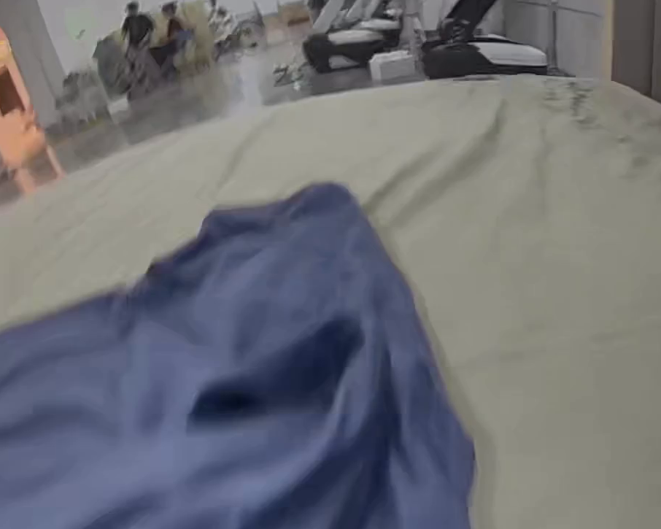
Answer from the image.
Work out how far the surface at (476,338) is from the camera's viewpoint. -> 0.25 meters
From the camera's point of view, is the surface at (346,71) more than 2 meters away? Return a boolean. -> true
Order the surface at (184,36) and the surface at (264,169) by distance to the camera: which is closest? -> the surface at (264,169)
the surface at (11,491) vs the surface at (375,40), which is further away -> the surface at (375,40)
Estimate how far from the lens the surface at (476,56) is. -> 2.06 meters
